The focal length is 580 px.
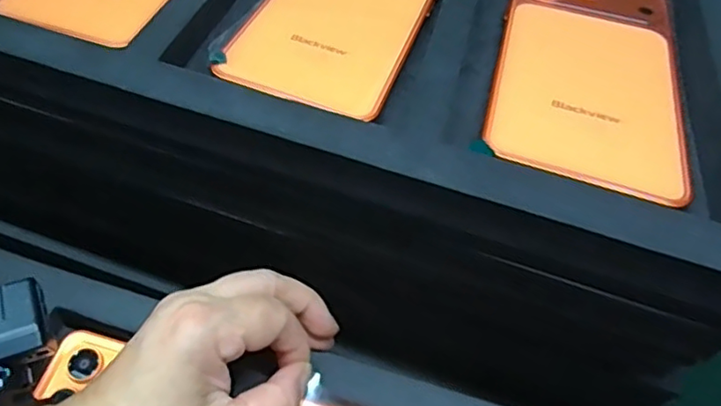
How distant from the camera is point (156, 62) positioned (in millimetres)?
221

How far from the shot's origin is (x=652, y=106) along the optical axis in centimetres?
26.0

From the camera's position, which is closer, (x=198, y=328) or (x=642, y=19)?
(x=198, y=328)

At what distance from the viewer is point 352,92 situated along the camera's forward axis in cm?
24.1

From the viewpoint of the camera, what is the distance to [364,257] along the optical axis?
0.838 ft

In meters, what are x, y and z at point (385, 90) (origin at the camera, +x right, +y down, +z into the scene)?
(0.010, -0.048, 0.246)

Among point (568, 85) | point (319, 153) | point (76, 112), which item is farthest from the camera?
point (568, 85)

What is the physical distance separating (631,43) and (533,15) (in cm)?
4.5

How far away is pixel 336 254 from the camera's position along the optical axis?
0.258 meters

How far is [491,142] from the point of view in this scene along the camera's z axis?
235mm

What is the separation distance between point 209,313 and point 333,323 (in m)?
0.075

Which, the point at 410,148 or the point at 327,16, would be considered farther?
the point at 327,16

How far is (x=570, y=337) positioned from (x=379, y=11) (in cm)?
16.7

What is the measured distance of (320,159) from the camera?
21.1 centimetres

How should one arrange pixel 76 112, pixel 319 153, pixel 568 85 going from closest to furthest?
pixel 319 153 → pixel 76 112 → pixel 568 85

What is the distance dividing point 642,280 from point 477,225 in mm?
56

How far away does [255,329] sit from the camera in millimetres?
236

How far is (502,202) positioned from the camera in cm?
20.5

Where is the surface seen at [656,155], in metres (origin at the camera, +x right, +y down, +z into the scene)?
(0.112, -0.020, 0.241)

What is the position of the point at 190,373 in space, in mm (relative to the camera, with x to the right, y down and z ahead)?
(-64, 63, 218)

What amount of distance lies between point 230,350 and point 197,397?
20mm

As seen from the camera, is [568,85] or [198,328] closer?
[198,328]

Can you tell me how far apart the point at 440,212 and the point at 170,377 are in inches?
4.55
